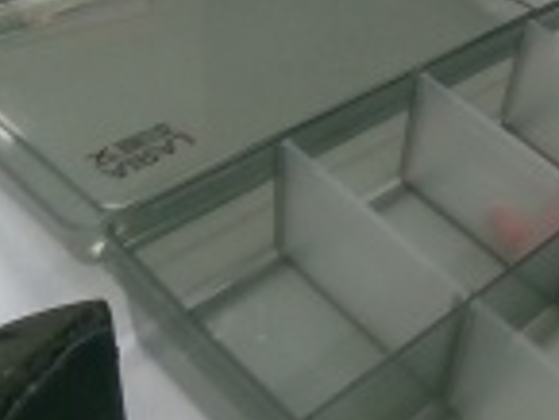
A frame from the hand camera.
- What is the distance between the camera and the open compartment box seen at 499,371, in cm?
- Looks like 17.9 cm.
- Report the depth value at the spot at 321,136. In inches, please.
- Close to 8.8 in.
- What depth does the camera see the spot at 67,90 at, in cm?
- I'd estimate 27.4 cm.
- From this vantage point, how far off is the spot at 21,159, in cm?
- The depth is 24.4 cm.
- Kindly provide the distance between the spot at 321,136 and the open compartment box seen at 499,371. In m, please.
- It's about 0.080 m.
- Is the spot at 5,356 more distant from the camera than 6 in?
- No
